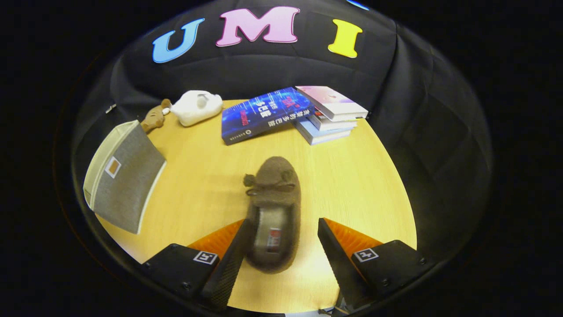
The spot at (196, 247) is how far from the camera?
about 7.5 cm
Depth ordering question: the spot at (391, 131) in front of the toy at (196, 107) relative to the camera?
nope
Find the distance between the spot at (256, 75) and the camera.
about 53.2 cm
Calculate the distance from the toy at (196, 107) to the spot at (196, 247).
about 47.3 cm
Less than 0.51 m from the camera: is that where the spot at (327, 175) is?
yep
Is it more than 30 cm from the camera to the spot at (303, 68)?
yep
